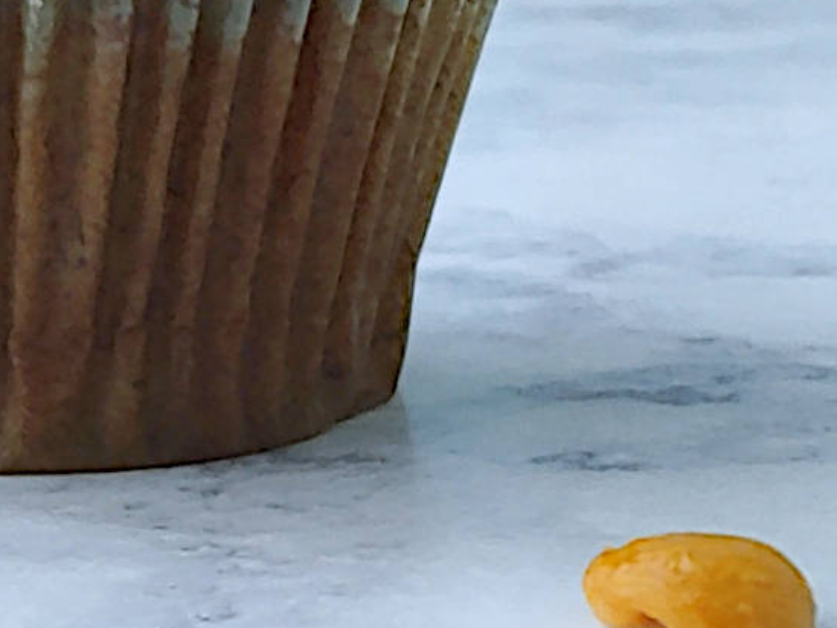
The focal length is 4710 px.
As far as I can tell, the single peanut on counter @ (702, 593) is 0.255 m from the camera.
The camera sees pixel (0, 99) at a depth of 0.284 m.
The z-distance from the camera to pixel (313, 605) is 0.262 m.
From the viewpoint of this photo, pixel (426, 102) is 0.298 m away.
The straight-line distance between the single peanut on counter @ (702, 593) and pixel (426, 102) is 0.052 m.
A straight line from pixel (313, 605) to pixel (433, 544) would be 0.013 m long.
The estimated depth of pixel (433, 544) from the camera is 0.272 m.
